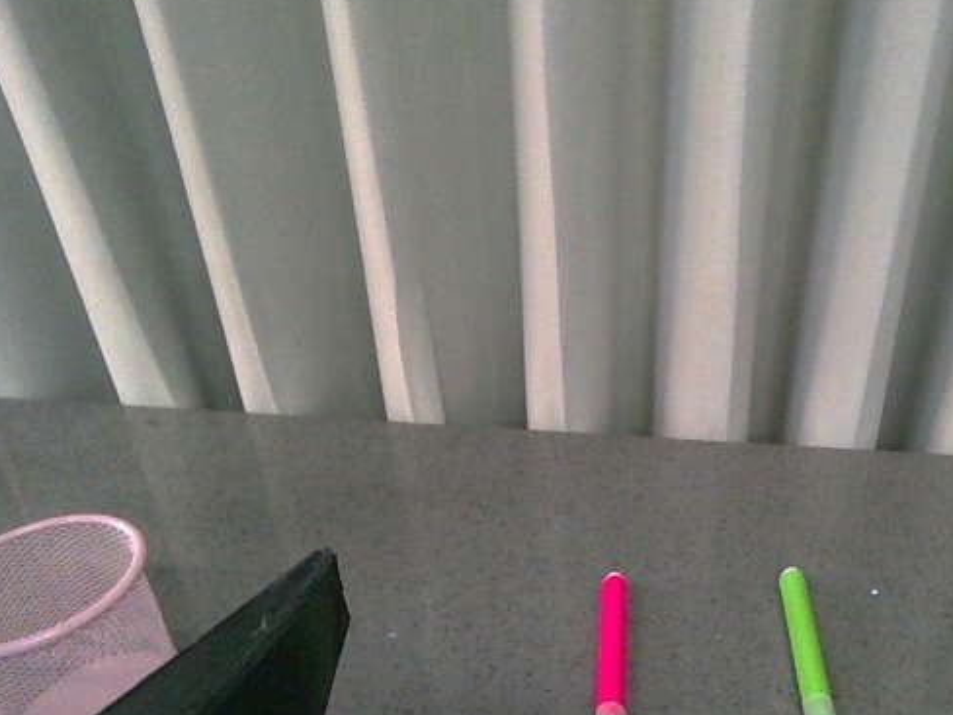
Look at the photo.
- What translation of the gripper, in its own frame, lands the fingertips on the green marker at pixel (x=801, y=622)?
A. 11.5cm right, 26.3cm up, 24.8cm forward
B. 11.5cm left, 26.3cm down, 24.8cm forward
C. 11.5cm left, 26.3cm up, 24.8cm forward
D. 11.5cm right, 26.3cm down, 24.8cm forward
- D
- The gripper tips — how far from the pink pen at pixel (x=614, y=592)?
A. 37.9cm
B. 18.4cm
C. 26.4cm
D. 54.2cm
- A
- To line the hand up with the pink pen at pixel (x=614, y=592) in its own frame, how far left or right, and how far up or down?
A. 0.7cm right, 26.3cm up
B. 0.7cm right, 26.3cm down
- B
